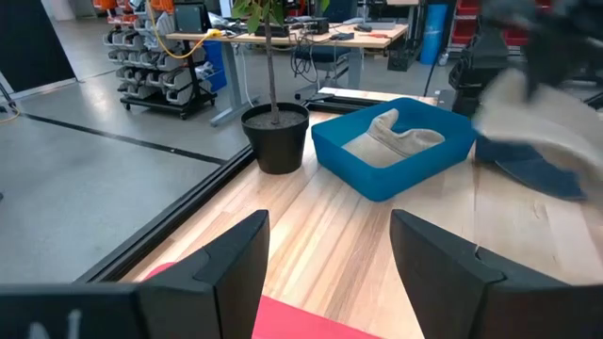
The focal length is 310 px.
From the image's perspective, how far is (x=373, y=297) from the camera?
33.8 centimetres

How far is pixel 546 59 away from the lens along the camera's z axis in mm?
321

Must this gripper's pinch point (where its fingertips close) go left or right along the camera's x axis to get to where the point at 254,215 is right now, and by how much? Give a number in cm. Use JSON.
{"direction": "left", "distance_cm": 2.6}

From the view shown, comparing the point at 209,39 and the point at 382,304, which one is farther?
the point at 209,39

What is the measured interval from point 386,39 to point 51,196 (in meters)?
2.473

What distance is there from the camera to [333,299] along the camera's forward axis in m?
0.338

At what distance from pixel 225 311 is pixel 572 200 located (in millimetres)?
577

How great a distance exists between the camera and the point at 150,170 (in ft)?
7.533

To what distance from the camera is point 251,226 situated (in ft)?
0.294

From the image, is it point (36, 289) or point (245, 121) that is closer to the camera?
point (36, 289)

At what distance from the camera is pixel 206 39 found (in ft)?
8.096

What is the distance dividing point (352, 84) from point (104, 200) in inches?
86.11

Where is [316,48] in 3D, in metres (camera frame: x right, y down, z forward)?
(0.114, -1.161, 2.850)

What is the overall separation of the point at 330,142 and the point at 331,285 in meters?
0.244

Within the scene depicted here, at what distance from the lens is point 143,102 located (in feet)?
10.807

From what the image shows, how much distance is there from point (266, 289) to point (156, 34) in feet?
9.730

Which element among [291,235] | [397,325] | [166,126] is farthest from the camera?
[166,126]

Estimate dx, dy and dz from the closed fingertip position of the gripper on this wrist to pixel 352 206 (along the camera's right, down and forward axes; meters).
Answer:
(0.065, 0.034, 0.360)

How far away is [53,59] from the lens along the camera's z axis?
12.969 feet

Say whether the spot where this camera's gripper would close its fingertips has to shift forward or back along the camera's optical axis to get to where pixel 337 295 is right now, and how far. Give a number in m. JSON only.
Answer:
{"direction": "forward", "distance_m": 0.233}

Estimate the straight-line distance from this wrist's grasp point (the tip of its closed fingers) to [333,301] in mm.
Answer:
259

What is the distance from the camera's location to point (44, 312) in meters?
0.036

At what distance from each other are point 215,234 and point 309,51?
8.991ft

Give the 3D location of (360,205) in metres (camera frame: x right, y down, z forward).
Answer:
(0.087, 0.051, 0.470)

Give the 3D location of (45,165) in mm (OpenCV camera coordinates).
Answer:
(-2089, -58, 2439)

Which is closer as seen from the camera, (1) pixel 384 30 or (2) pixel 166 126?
(1) pixel 384 30

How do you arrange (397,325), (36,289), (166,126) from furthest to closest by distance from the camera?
(166,126)
(397,325)
(36,289)
